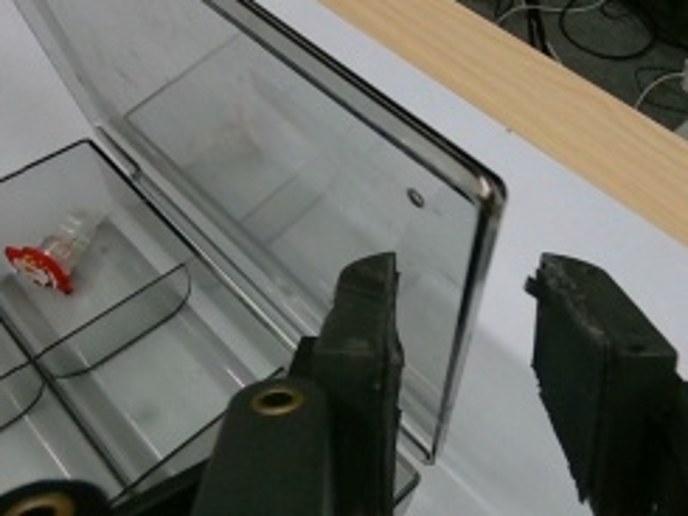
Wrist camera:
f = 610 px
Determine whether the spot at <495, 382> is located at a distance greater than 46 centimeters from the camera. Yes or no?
no
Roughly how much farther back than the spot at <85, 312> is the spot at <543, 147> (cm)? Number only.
8.9
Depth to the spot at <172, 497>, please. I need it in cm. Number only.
6.9
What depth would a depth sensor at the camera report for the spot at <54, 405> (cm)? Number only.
23.0
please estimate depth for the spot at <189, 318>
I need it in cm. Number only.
25.2
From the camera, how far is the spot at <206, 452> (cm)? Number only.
20.5
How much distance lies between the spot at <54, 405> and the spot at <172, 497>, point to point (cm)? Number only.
18.4
